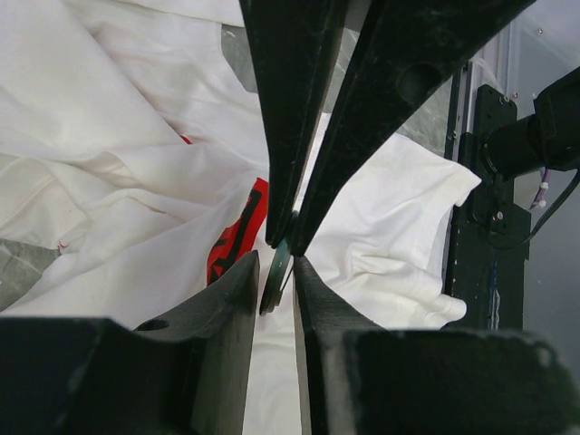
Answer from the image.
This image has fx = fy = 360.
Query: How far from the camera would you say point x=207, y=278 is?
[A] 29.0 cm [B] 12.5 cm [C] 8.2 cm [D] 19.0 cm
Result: D
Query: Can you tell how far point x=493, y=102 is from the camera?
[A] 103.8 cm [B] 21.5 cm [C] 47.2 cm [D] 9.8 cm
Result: C
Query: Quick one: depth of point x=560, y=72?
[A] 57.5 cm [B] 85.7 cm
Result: A
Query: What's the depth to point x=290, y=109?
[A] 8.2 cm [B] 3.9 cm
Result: A
